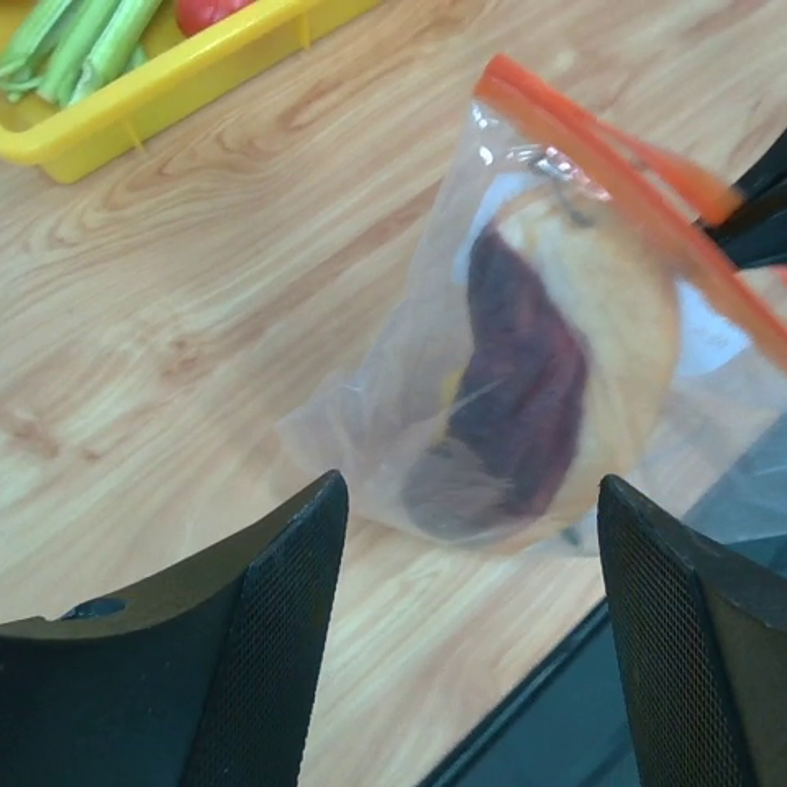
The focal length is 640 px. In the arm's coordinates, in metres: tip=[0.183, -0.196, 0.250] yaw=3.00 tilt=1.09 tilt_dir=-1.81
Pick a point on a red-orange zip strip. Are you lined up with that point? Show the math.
Red-orange zip strip: at (543, 115)
Spot straight below the gripper: (397, 517)
Offset right in the picture ≈ 0.017 m
Offset up in the picture ≈ 0.095 m
Picture right, in the arm's axes = (cos(yaw), sin(yaw)) = (cos(3.00), sin(3.00)) = (-0.990, 0.141)
Picture up, in the arm's axes = (-sin(yaw), cos(yaw)) = (-0.141, -0.990)
Move = offset right · picture right + offset up · picture up = 0.017 · (-0.990, 0.141) + 0.095 · (-0.141, -0.990) = (-0.030, -0.092) m
Goal = tip + move = (0.183, -0.196) + (-0.030, -0.092) = (0.153, -0.288) m
Distance to move = √((-0.030)² + (-0.092)²) = 0.097 m
Lined up (within 0.02 m)? 0.097 ≥ 0.02, so no
